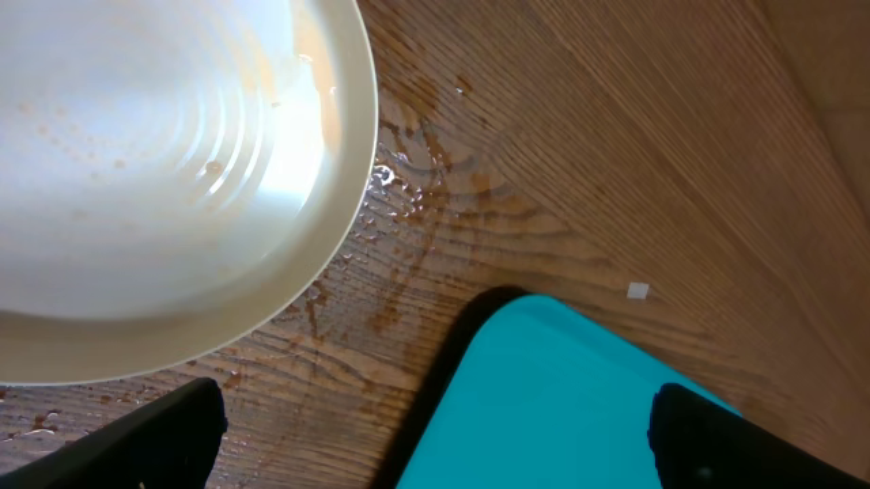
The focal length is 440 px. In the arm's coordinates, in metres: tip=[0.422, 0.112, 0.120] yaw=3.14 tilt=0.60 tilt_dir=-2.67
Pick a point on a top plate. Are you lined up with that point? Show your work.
Top plate: pixel (150, 162)
Spot straight below the gripper: (307, 285)
Offset right in the image ≈ -0.051 m
Offset up in the image ≈ 0.050 m
Image right, in the arm's axes = (cos(yaw), sin(yaw)) = (cos(3.14), sin(3.14)) = (-1.000, 0.002)
Image up, in the arm's axes = (-sin(yaw), cos(yaw)) = (-0.002, -1.000)
Move = offset right × image right + offset up × image up = -0.051 × (-1.000, 0.002) + 0.050 × (-0.002, -1.000) = (0.051, -0.050) m
Goal = tip + move = (0.422, 0.112) + (0.051, -0.050) = (0.473, 0.062) m
Distance to move = √(0.051² + (-0.050)²) = 0.071 m
Lined up (within 0.02 m)? 0.071 ≥ 0.02, so no
